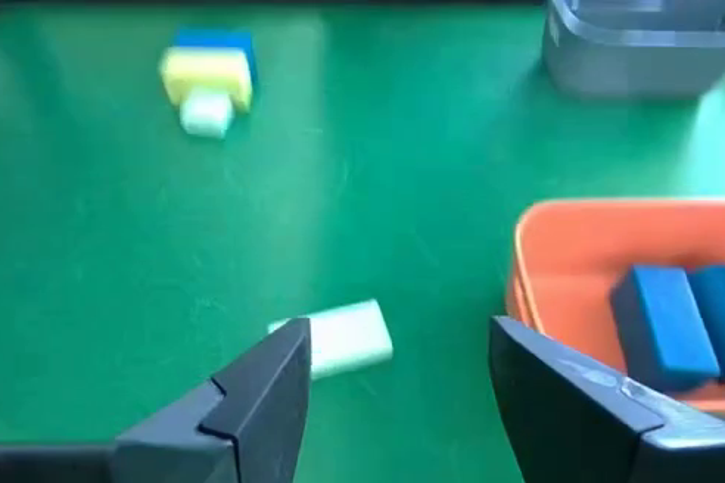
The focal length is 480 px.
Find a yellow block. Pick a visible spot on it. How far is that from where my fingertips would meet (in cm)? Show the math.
Where the fingertips would meet: at (411, 343), depth ≈ 10.9 cm
Yellow block: at (193, 68), depth ≈ 36.5 cm
Forward = object depth − fingertip depth = 36.5 − 10.9 = 25.6 cm
Right of the fingertips ≈ -14.2 cm
Down from the fingertips ≈ -16.7 cm
Total distance = √(forward² + right² + down²) = √(25.6² + (-14.2)² + (-16.7)²) = 33.7 cm
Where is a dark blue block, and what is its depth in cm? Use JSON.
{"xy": [193, 37], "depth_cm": 39.0}
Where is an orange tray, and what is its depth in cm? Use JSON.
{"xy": [582, 237], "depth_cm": 26.1}
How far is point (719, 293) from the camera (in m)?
0.248
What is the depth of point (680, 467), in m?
0.054
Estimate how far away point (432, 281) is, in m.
0.286
